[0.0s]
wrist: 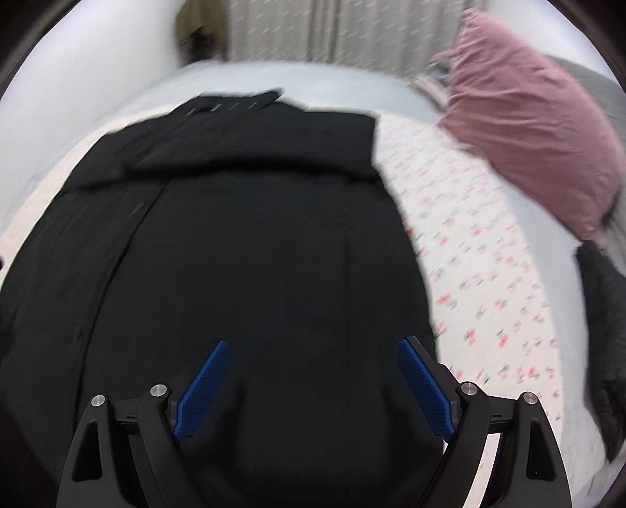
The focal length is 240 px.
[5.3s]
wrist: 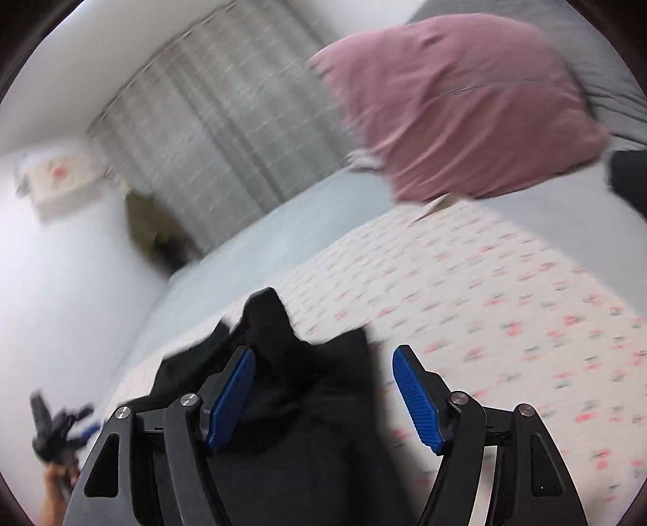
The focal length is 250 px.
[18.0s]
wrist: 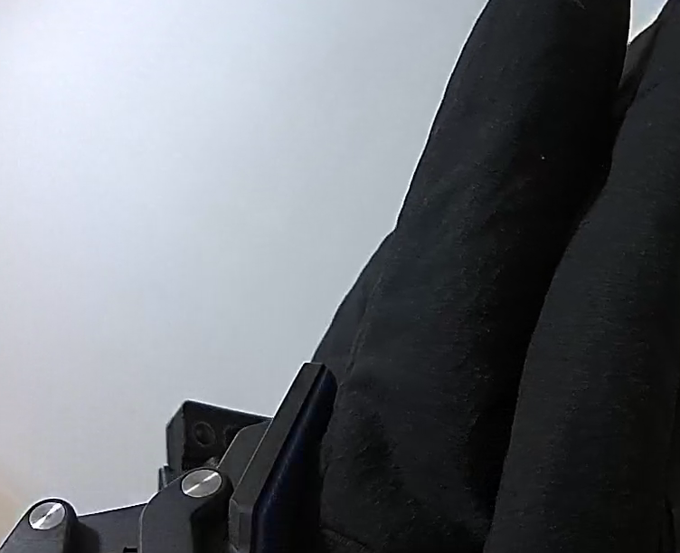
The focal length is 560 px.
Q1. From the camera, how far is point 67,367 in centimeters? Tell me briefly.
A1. Depth: 154.4 centimetres.

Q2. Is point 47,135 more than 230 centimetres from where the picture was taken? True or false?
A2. false

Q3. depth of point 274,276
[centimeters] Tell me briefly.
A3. Somewhere near 161.7 centimetres.

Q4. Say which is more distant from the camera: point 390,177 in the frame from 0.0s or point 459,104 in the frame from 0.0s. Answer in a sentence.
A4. Point 459,104 in the frame from 0.0s is further away.

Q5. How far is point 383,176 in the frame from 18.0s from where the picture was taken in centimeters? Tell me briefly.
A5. Close to 166.7 centimetres.

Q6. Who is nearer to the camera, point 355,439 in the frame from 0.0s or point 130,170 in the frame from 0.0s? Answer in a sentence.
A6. The closer one is point 355,439 in the frame from 0.0s.

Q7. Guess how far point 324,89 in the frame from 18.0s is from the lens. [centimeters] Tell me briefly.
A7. Somewhere near 169.2 centimetres.

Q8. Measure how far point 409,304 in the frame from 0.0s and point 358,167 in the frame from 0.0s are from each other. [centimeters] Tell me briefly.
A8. ~18.8 centimetres

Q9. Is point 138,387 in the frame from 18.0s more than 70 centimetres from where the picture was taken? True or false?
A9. true

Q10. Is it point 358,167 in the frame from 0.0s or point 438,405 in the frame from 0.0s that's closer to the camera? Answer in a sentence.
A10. That's point 438,405 in the frame from 0.0s.

